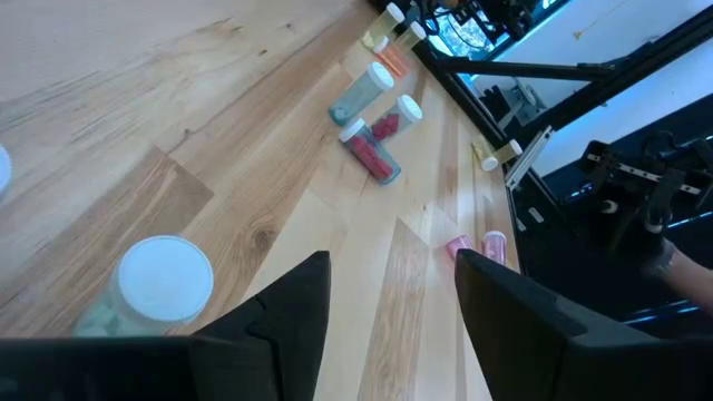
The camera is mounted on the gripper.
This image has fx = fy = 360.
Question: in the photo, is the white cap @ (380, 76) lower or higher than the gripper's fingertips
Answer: Higher

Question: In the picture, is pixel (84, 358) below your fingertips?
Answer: Yes

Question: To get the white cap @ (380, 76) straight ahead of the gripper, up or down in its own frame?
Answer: Up

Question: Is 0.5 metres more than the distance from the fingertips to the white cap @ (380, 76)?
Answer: Yes

